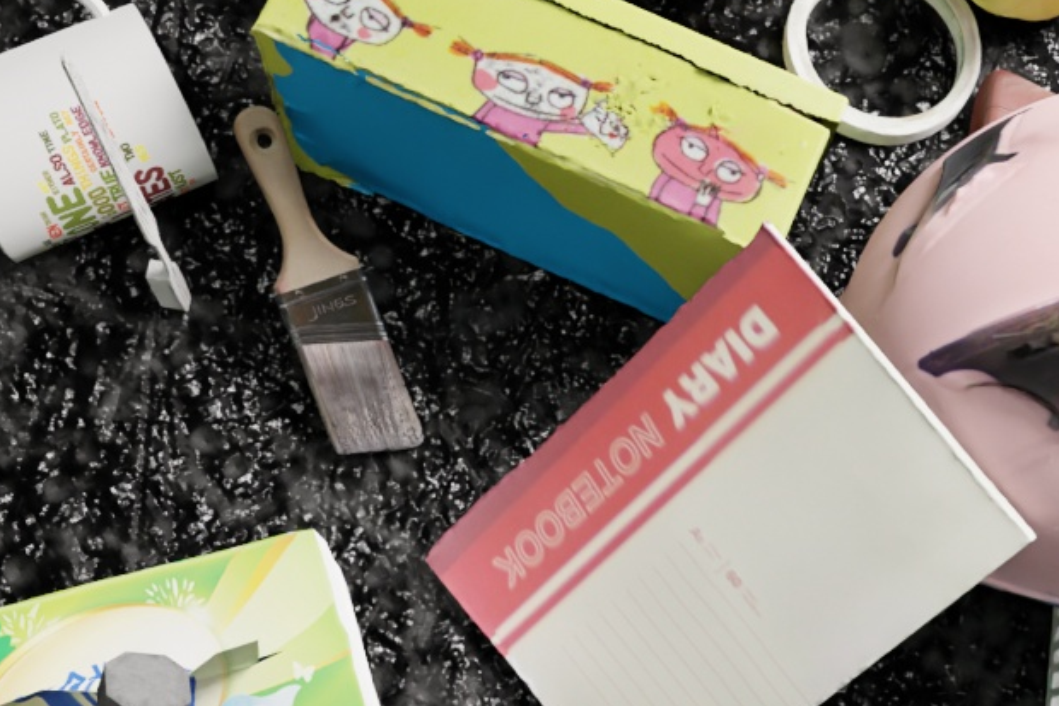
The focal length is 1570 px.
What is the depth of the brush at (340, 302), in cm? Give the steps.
Opposite edges: (254, 106), (382, 451)
Actual size across the line of sight ≈ 15.3 cm
Size in the image = sqrt((382 - 254)^2 + (451 - 106)^2) = 368 px
Depth = focal length * actual size / size in the image = 1570 * 15.3 / 368 = 65.3 cm
